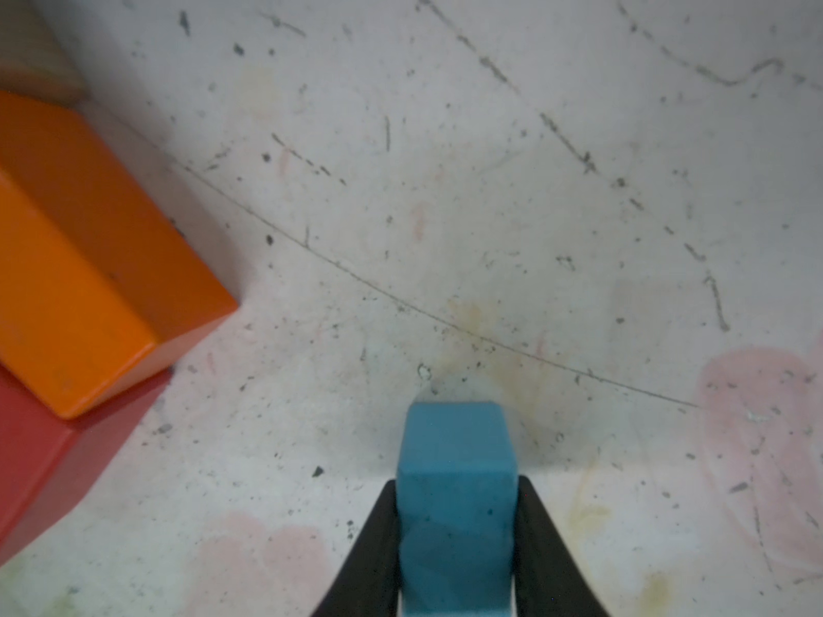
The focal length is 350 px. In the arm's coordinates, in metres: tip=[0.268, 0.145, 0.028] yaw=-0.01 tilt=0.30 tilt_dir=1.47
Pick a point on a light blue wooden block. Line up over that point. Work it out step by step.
Light blue wooden block: at (455, 481)
Where the gripper would land: (452, 501)
Offset right in the image ≈ 0.000 m
Offset up in the image ≈ 0.016 m
Image right, in the arm's axes = (cos(yaw), sin(yaw)) = (cos(-0.01), sin(-0.01)) = (1.000, -0.010)
Image up, in the arm's axes = (-sin(yaw), cos(yaw)) = (0.010, 1.000)
Move = offset right × image right + offset up × image up = 0.000 × (1.000, -0.010) + 0.016 × (0.010, 1.000) = (0.000, 0.016) m
New position = tip + move = (0.268, 0.145) + (0.000, 0.016) = (0.268, 0.161) m
Distance to move = √(0.000² + 0.016²) = 0.016 m
Already lined up (within 0.02 m)? 0.016 < 0.02, so yes
